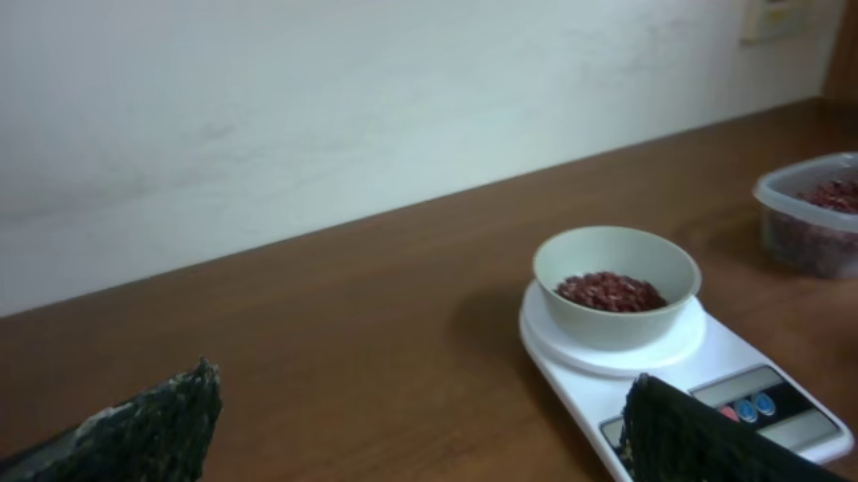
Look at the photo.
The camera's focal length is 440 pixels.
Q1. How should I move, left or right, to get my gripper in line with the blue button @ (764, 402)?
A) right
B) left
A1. A

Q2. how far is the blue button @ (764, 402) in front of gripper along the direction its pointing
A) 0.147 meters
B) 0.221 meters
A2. A

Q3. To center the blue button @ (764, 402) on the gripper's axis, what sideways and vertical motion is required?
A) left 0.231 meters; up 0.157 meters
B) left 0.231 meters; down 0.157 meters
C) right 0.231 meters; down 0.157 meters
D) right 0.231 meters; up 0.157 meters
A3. C

